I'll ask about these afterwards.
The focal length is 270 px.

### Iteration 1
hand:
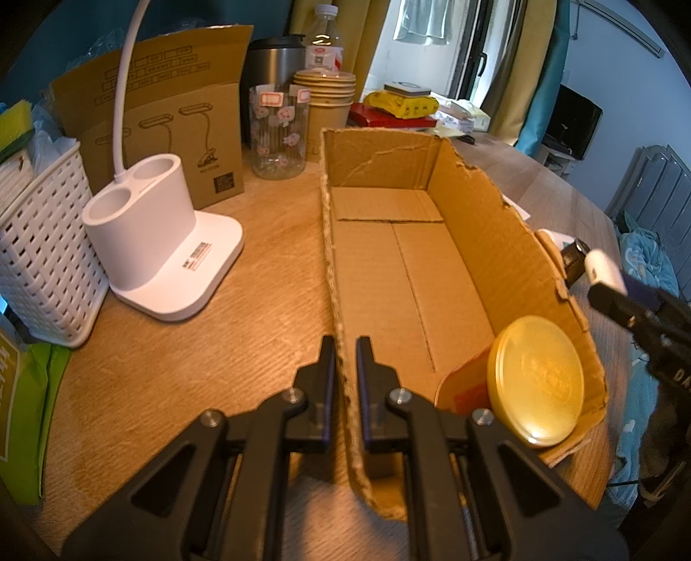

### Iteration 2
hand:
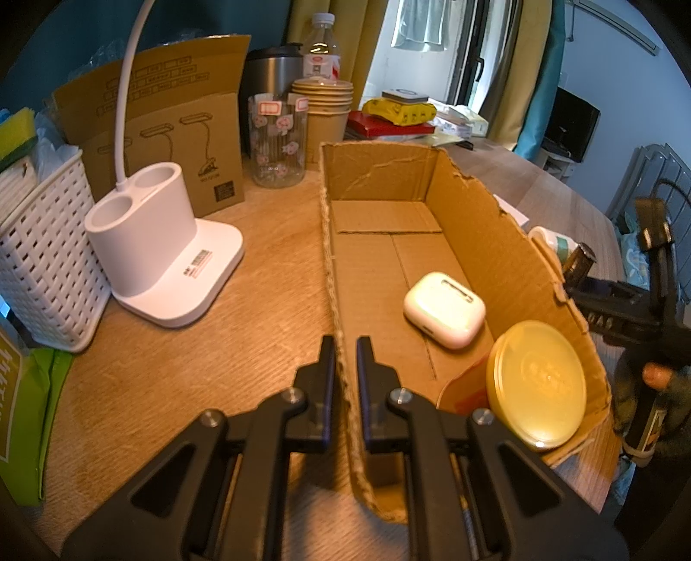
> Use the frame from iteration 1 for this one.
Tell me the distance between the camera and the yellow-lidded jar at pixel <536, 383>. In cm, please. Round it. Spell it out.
seven centimetres
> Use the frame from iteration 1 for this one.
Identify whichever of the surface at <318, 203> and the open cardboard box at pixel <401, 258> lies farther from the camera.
the surface at <318, 203>
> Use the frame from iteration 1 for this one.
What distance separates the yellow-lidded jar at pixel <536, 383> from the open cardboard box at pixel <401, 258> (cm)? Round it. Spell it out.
fourteen centimetres
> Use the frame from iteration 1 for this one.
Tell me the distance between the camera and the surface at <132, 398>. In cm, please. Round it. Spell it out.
eleven centimetres
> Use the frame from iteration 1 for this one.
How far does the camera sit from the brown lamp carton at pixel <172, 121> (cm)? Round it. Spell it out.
fifteen centimetres
